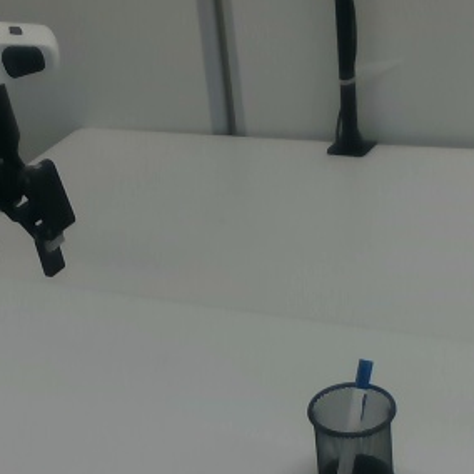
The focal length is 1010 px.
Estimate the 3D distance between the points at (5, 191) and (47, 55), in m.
0.120
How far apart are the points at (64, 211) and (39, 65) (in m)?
0.121
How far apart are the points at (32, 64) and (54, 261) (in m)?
0.168
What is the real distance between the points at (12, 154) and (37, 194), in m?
0.043
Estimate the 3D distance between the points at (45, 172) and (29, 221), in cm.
4.7
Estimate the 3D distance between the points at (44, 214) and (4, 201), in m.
0.039
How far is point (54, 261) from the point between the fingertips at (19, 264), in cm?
5.7
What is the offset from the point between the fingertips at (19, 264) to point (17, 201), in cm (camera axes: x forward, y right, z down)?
-5.1, 0.8, -5.0
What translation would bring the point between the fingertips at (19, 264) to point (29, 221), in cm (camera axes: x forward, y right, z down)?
-6.4, 2.0, -3.1
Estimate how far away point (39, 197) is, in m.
0.836
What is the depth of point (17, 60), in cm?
79.9
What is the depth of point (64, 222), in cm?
85.7
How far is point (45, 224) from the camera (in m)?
0.851
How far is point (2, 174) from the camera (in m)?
0.846
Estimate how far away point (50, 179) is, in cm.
84.1
